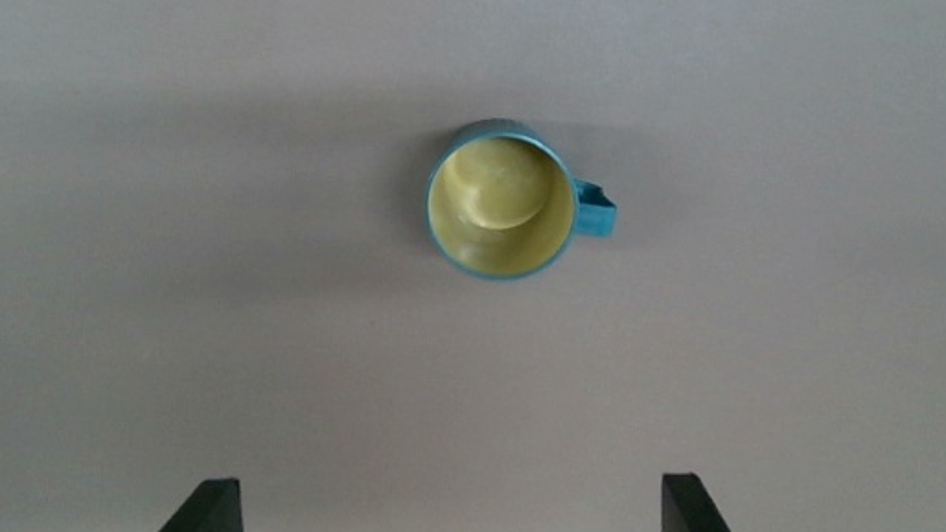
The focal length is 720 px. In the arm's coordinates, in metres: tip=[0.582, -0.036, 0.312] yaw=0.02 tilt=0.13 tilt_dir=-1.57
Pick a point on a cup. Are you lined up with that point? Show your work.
Cup: pixel (508, 207)
Where the gripper would land: (479, 203)
Error right in the image ≈ 0.019 m
Error up in the image ≈ -0.002 m
Image right, in the arm's axes = (cos(yaw), sin(yaw)) = (cos(0.02), sin(0.02)) = (1.000, 0.020)
Image up, in the arm's axes = (-sin(yaw), cos(yaw)) = (-0.020, 1.000)
Move = error right × image right + error up × image up = 0.019 × (1.000, 0.020) + (-0.002) × (-0.020, 1.000) = (0.019, -0.002) m
New position = tip + move = (0.582, -0.036) + (0.019, -0.002) = (0.601, -0.038) m
Distance to move = √(0.019² + (-0.002)²) = 0.019 m
Lined up (within 0.02 m)? 0.019 < 0.02, so yes
